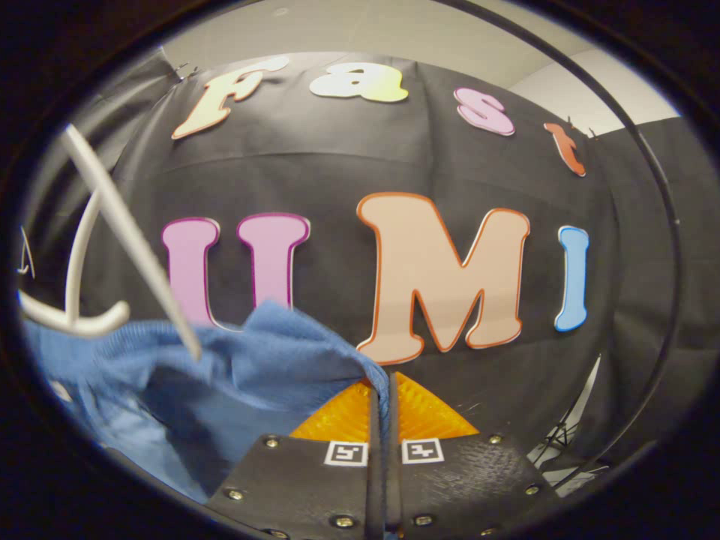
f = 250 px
The distance between the lens and the surface at (334, 332) is 13.6 inches.
Between the surface at (433, 235) and the surface at (435, 142), the distance is 9.8 inches.
Taking depth into account, the surface at (461, 235) and the surface at (411, 334) are 8.3 inches apart.
Seen from the camera, the surface at (461, 235) lies at a depth of 15.2 inches.
The surface at (435, 142) is more remote from the camera than the surface at (411, 334) by 2.4 inches.
